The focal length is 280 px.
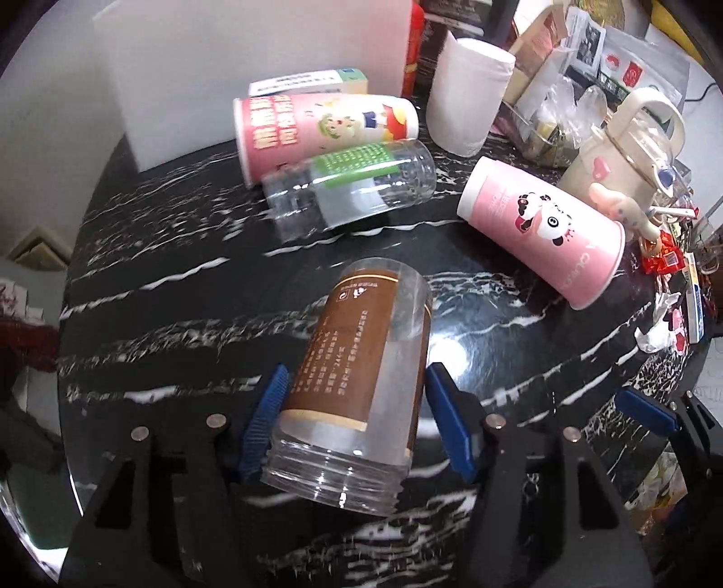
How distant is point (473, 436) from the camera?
71 millimetres

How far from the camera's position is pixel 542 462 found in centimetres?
6.1

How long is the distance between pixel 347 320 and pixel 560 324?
0.205 meters

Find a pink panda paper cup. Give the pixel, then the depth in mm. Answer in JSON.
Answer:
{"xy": [542, 231], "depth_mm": 167}

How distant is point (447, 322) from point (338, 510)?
156 mm

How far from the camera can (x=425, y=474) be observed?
0.502 feet

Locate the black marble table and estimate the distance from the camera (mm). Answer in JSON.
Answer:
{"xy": [181, 281], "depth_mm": 204}

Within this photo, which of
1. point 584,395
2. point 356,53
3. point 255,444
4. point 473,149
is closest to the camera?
point 255,444

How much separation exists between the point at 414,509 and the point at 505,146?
41.1 cm

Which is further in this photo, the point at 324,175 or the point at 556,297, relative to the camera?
the point at 556,297

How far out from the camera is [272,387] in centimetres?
10.5

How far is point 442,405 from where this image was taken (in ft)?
0.312

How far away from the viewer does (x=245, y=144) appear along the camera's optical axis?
0.181 m

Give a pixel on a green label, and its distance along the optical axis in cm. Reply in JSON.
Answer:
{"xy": [357, 163], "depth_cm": 18.2}

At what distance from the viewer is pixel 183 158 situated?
271mm

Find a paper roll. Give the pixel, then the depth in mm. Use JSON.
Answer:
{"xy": [470, 109], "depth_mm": 226}

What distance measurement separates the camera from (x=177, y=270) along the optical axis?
0.208 metres

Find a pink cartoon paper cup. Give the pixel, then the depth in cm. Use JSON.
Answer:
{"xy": [326, 127], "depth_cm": 19.9}

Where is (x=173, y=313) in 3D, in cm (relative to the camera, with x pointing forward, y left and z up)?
(19.1, 15.0, -2.0)

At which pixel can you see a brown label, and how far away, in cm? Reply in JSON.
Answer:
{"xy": [357, 362], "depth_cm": 10.4}

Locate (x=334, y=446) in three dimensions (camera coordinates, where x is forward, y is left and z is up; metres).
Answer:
(0.084, 0.008, -0.053)

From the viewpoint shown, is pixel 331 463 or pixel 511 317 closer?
pixel 331 463

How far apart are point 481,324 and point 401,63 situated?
0.290 meters
